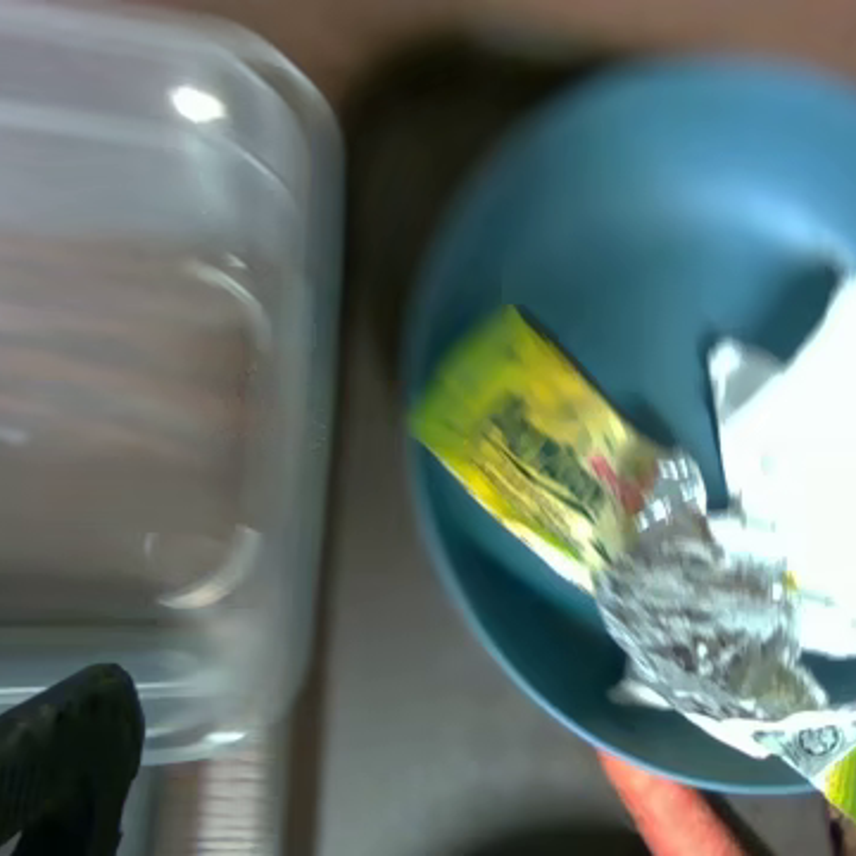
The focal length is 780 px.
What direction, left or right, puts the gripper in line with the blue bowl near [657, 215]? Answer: right
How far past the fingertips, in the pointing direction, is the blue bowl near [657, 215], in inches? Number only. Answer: 7.4
